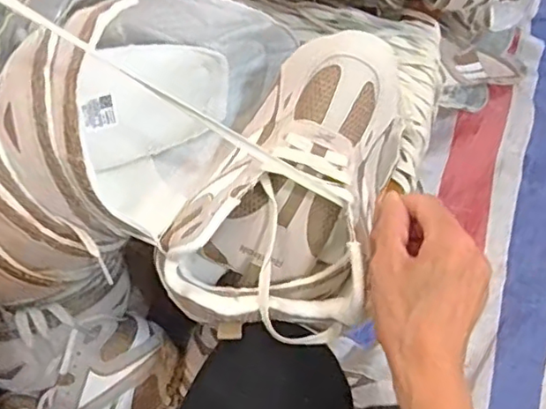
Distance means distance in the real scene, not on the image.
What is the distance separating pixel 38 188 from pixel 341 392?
9.39 inches

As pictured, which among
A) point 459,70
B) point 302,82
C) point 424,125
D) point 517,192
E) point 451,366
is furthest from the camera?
point 517,192

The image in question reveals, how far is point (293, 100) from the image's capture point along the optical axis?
0.425 meters

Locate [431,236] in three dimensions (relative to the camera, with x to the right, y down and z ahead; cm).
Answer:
(9.5, 1.9, 35.1)

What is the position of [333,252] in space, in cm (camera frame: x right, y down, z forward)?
(4.7, 3.7, 45.3)

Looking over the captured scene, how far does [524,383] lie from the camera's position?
0.782 meters

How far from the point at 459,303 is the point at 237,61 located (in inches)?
10.74

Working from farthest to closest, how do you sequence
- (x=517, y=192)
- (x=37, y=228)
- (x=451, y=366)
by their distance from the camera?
(x=517, y=192)
(x=37, y=228)
(x=451, y=366)

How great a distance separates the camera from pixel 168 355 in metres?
0.514

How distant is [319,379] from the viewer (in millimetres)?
396

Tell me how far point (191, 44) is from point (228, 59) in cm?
4.0

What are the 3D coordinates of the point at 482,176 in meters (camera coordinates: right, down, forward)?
(0.314, -0.042, 0.881)

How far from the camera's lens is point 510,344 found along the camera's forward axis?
31.55 inches

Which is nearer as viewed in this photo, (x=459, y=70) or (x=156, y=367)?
(x=156, y=367)

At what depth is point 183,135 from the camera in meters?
0.480

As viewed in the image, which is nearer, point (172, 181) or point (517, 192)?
point (172, 181)

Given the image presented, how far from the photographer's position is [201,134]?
487mm

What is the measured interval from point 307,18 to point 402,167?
16.1 cm

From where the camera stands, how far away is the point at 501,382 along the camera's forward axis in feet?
2.557

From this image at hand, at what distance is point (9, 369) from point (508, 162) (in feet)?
2.374

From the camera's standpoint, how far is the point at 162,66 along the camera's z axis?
0.447 meters

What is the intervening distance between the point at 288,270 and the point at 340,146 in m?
0.098

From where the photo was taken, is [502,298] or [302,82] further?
[502,298]
